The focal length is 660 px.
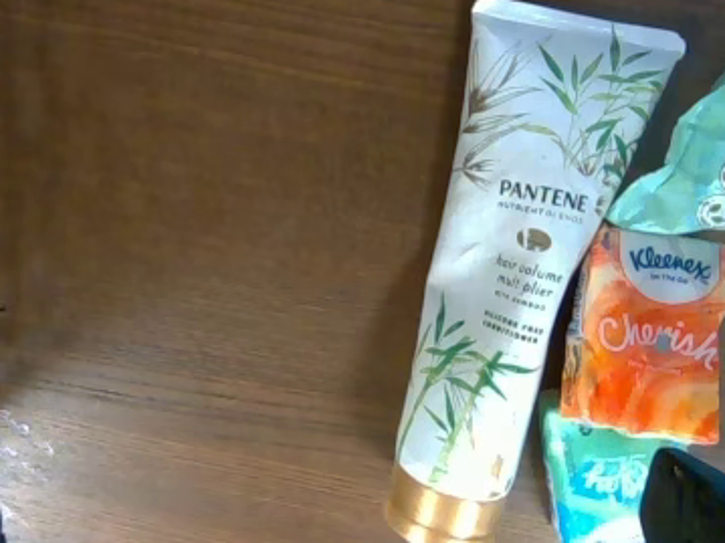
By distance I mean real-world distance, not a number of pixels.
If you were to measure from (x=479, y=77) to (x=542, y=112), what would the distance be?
0.088ft

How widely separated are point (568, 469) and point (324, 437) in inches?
4.23

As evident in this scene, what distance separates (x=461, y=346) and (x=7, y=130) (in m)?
0.216

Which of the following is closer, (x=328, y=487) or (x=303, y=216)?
(x=303, y=216)

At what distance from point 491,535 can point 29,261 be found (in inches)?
9.31

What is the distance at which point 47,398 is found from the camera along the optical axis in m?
0.314

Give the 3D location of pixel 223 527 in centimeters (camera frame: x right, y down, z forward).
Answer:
(-7.0, 12.8, 32.5)

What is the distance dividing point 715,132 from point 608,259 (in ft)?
0.182

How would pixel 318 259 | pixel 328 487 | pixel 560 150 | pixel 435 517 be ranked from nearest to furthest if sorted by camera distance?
pixel 560 150 < pixel 435 517 < pixel 318 259 < pixel 328 487

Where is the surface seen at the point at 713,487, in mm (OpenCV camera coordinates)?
(44, 27, 84)

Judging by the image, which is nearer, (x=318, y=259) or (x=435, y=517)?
(x=435, y=517)

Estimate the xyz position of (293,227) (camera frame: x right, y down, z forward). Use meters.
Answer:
(-0.030, -0.019, 0.281)

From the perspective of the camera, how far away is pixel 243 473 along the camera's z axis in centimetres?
31.6

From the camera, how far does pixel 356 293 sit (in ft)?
0.943

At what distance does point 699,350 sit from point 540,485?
102 mm

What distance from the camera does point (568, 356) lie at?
251mm

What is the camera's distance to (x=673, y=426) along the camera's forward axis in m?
0.238

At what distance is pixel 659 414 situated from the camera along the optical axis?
0.239 meters

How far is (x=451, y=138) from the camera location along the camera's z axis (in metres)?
0.267

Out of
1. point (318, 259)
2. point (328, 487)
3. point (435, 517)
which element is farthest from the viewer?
point (328, 487)

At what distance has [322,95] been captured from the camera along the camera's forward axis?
0.872 ft

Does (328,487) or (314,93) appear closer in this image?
(314,93)

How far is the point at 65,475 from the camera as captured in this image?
32.5 cm
